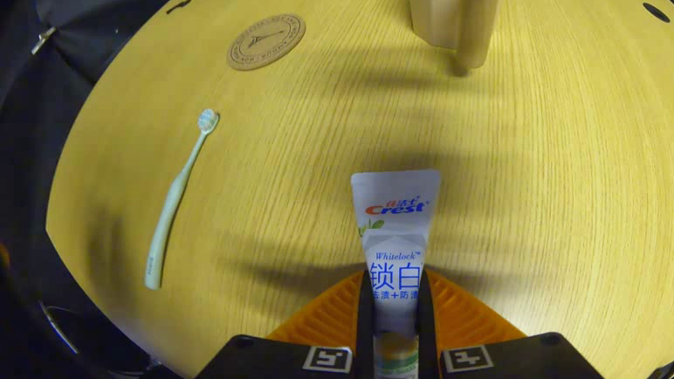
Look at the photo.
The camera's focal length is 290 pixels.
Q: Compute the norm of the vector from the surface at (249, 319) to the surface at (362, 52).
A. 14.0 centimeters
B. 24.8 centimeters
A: B.
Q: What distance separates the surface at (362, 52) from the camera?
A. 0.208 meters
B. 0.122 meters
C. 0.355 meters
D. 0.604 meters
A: A.
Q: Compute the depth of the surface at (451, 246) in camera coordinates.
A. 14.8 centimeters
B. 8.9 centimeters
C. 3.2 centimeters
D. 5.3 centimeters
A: A.
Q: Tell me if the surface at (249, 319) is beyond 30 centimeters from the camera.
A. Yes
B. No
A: B.
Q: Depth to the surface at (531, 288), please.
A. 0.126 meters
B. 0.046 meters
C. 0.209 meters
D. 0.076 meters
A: A.
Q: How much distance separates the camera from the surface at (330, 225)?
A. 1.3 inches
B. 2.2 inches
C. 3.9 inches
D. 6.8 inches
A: D.
